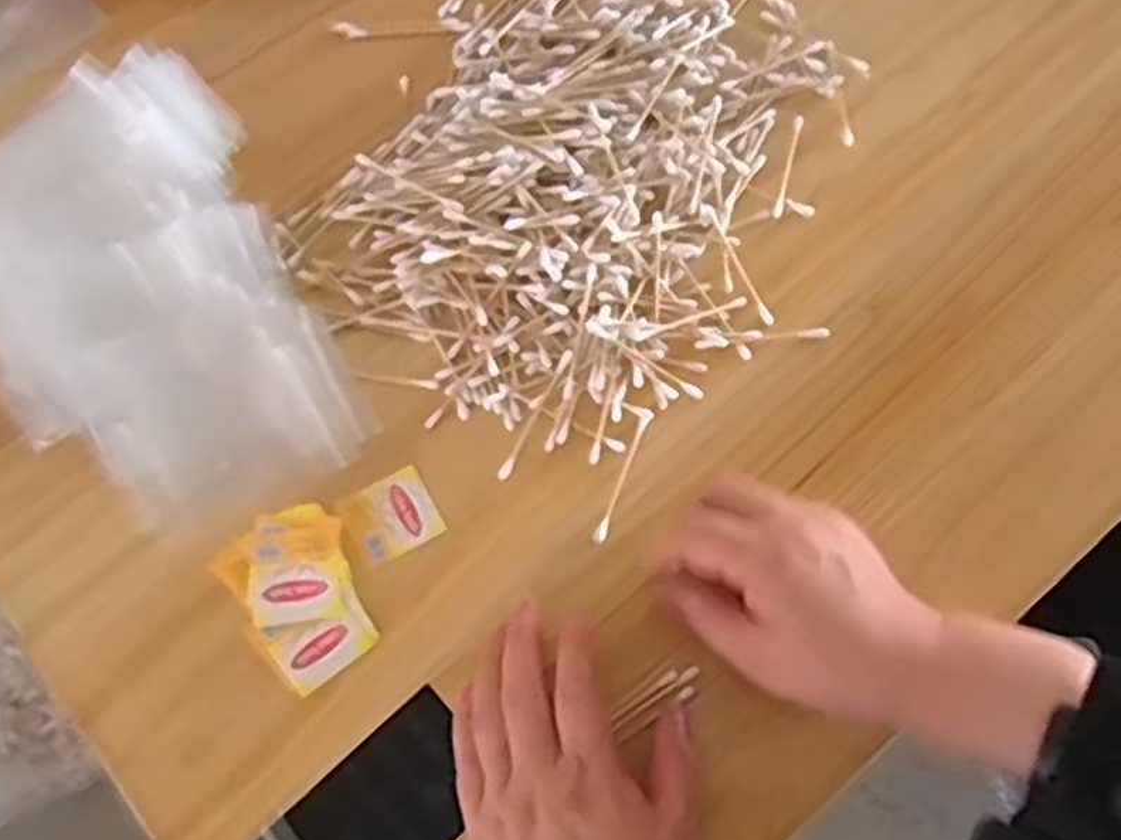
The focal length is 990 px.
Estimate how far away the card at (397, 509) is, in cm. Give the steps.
Edges: (346, 536), (429, 492)
Actual span ~ 4.7 cm
Span in the image = sqrt((429 - 346)**2 + (536 - 492)**2) = 94 px
Depth = focal length * actual span / span in the image = 990 * 4.7 / 94 = 49.5 cm
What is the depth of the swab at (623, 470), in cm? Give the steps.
Edges: (648, 411), (596, 543)
Actual span ~ 7.2 cm
Span in the image = sqrt((648 - 596)**2 + (543 - 411)**2) = 142 px
Depth = focal length * actual span / span in the image = 990 * 7.2 / 142 = 50.2 cm
